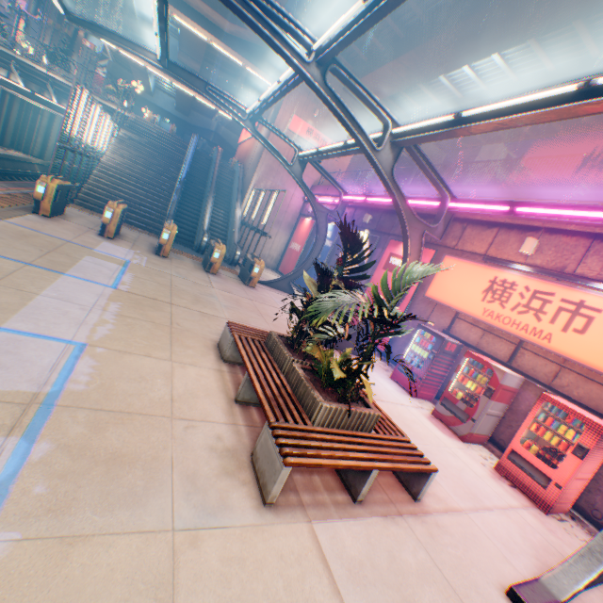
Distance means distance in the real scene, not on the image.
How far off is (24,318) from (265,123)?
12.5m

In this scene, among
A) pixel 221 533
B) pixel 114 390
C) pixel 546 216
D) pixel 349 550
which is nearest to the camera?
pixel 221 533

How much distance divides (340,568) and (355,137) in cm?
880

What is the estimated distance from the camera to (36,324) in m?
4.65

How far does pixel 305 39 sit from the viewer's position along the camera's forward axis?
687 cm

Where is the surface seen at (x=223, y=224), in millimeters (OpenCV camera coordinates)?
(-5317, -5253, 20625)

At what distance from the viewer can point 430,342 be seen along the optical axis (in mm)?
9945

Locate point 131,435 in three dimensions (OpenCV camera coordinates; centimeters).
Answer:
(-196, 154, 347)

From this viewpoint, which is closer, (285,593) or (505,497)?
(285,593)

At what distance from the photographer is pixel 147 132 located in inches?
824

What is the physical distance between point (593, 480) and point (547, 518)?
143cm

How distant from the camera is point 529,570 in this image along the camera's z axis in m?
4.18

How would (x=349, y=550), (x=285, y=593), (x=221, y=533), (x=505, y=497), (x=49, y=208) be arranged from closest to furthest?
(x=285, y=593)
(x=221, y=533)
(x=349, y=550)
(x=505, y=497)
(x=49, y=208)

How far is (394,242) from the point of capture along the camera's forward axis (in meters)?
13.1

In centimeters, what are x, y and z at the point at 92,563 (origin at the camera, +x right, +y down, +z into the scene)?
(-156, 196, 225)

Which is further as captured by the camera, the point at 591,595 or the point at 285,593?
the point at 591,595

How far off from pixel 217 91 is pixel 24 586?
15058mm

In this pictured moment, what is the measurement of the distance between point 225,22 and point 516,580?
2617 cm

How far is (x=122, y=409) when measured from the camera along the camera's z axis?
3787 millimetres

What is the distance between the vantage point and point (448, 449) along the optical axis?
22.0 feet

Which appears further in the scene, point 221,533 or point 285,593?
point 221,533

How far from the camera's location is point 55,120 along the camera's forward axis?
2805cm

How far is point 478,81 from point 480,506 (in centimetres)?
2103
